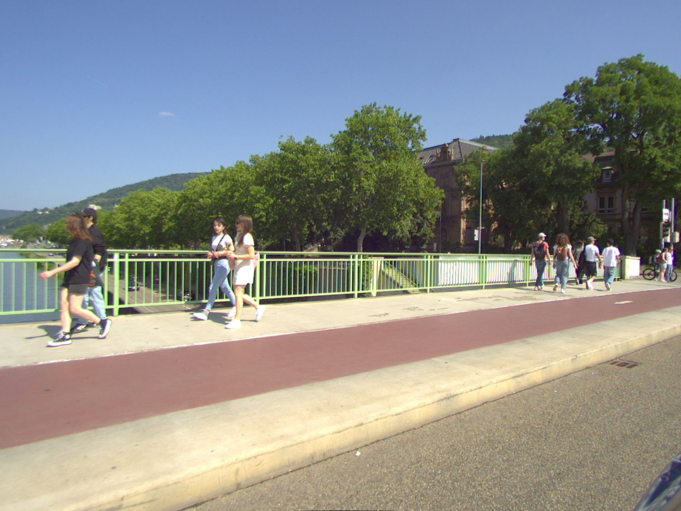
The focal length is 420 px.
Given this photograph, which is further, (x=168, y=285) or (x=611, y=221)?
(x=611, y=221)

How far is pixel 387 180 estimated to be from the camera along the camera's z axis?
143ft

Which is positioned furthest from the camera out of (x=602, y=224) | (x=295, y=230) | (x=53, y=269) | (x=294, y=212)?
(x=602, y=224)

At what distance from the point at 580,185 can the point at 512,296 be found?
3657 centimetres

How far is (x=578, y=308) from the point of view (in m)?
9.21

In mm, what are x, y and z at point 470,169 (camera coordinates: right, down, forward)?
(15442, -9757, 49620)

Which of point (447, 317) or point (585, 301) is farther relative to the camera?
point (585, 301)

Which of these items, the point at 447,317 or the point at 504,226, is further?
the point at 504,226

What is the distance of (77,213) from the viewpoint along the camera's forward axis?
5186 millimetres

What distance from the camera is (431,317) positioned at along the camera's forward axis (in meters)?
7.64

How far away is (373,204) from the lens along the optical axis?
47.1 meters

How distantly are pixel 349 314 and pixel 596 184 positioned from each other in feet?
167

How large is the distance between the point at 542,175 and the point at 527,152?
6781 millimetres

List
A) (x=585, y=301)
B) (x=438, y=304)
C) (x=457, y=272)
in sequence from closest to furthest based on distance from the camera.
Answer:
1. (x=438, y=304)
2. (x=585, y=301)
3. (x=457, y=272)

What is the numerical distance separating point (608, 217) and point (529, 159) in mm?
20236

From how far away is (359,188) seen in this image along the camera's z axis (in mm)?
41260

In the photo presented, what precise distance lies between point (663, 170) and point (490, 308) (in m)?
38.2

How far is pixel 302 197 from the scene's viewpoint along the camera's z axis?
44.2 meters

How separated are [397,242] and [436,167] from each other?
19.0m

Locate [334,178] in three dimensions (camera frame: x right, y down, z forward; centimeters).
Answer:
(-57, -706, 4024)

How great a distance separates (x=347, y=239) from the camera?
222ft

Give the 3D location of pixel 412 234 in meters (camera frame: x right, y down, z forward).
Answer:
(11.17, -3.07, 65.02)

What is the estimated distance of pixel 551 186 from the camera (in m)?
41.9
